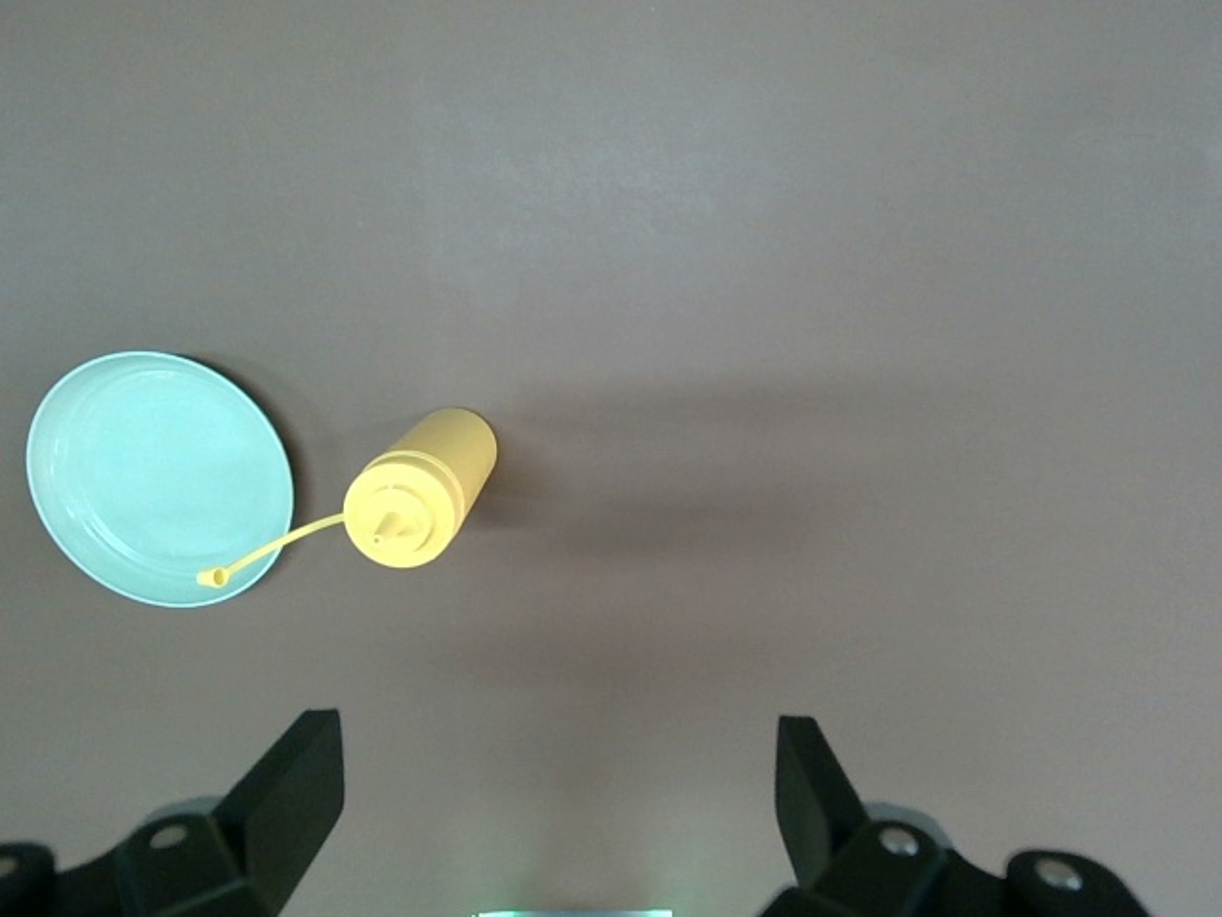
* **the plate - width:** 19.9 cm
